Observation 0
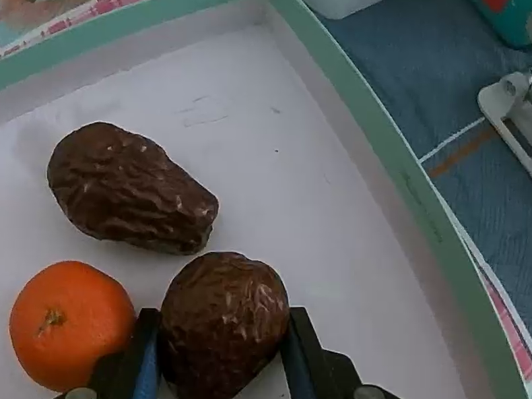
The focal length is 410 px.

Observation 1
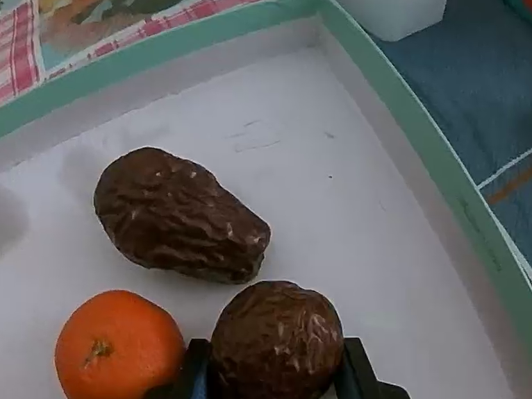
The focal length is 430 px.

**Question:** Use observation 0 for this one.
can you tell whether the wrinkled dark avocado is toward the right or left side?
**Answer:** left

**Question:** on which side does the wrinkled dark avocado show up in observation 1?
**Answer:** left

